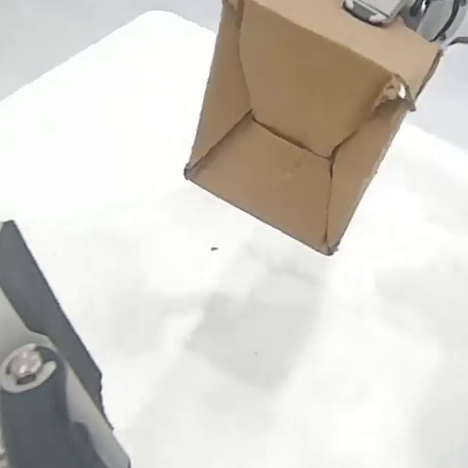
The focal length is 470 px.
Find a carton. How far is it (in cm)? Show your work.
Location: (299, 120)
Endpoints: (233, 206), (343, 8)
Apparent size = √((343 - 233)² + (206 - 8)²) = 227 px
Physical size ≈ 9.4 cm
Depth = focal length · physical size / apparent size = 470 · 9.4 / 227 = 19.5 cm
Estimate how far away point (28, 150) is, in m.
0.426
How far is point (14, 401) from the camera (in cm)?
6.8
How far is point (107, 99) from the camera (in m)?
0.506
